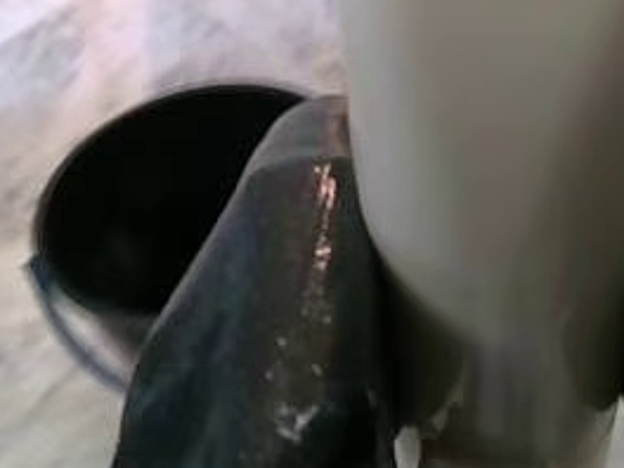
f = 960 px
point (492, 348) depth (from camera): 7 cm
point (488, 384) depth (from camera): 7 cm
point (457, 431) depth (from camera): 7 cm
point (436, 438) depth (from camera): 7 cm
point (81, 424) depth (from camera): 100 cm
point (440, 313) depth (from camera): 7 cm
